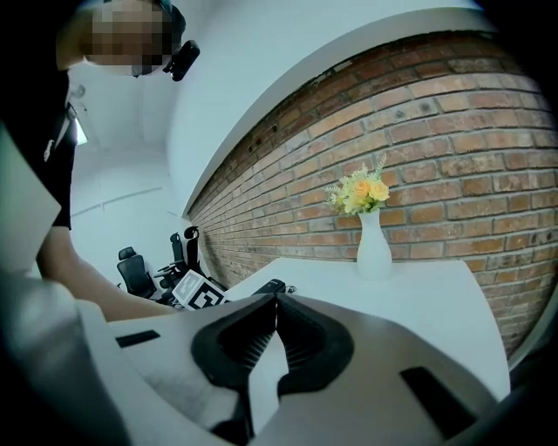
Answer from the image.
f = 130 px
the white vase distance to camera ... 30.6 centimeters
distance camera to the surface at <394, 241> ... 33.7 centimeters
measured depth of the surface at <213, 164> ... 75.8 centimeters
